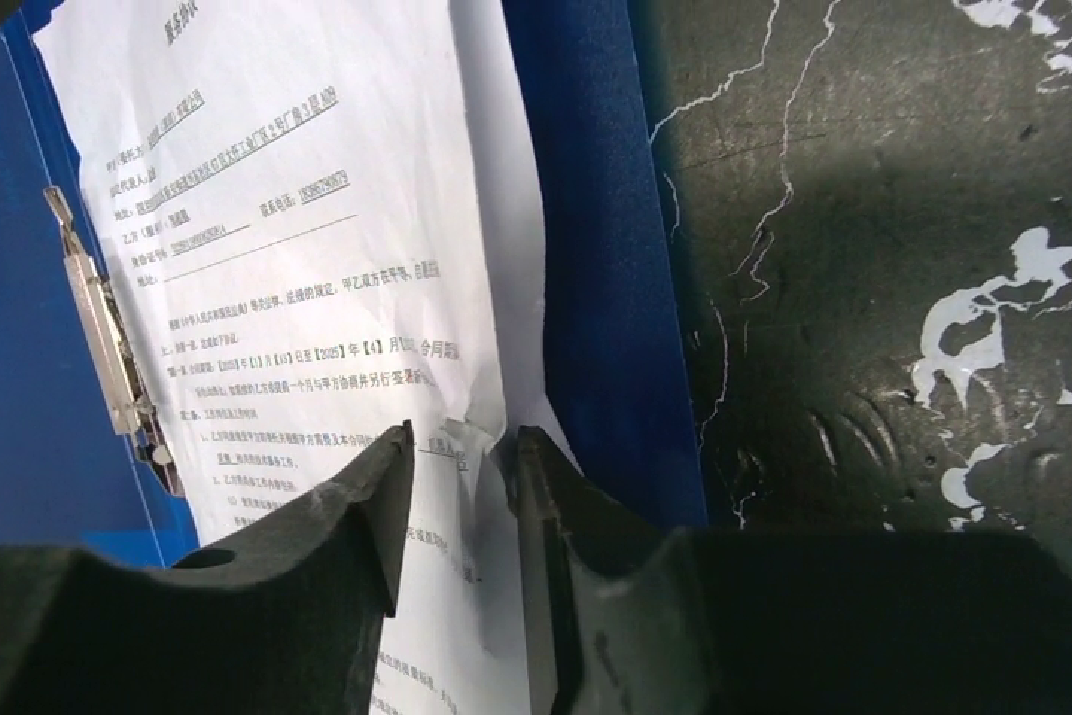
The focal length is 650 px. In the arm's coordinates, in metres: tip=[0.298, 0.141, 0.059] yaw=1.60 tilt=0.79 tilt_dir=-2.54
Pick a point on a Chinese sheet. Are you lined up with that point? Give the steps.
Chinese sheet: at (328, 279)
Where the gripper would land if it went straight down: (479, 429)
Offset right in the image ≈ -0.059 m
Offset up in the image ≈ 0.033 m
Image right, in the arm's axes = (cos(yaw), sin(yaw)) = (cos(1.60), sin(1.60)) = (-0.029, 1.000)
Image up, in the arm's axes = (-sin(yaw), cos(yaw)) = (-1.000, -0.029)
Move = offset right × image right + offset up × image up = -0.059 × (-0.029, 1.000) + 0.033 × (-1.000, -0.029) = (-0.031, -0.060) m
Goal = tip + move = (0.298, 0.141) + (-0.031, -0.060) = (0.267, 0.081) m
Distance to move = √((-0.031)² + (-0.060)²) = 0.068 m
Lined up (within 0.02 m)? 0.068 ≥ 0.02, so no
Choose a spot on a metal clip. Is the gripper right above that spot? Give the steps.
Metal clip: at (131, 410)
Where the gripper would land if it went straight down: (479, 429)
Offset right in the image ≈ -0.173 m
Offset up in the image ≈ -0.025 m (as if seen from straight overhead; perspective puts the point's pixel above the landing spot)
Image right, in the arm's axes = (cos(yaw), sin(yaw)) = (cos(1.60), sin(1.60)) = (-0.029, 1.000)
Image up, in the arm's axes = (-sin(yaw), cos(yaw)) = (-1.000, -0.029)
Move = offset right × image right + offset up × image up = -0.173 × (-0.029, 1.000) + (-0.025) × (-1.000, -0.029) = (0.030, -0.172) m
Goal = tip + move = (0.298, 0.141) + (0.030, -0.172) = (0.328, -0.031) m
Distance to move = √(0.030² + (-0.172)²) = 0.175 m
Lined up (within 0.02 m)? 0.175 ≥ 0.02, so no
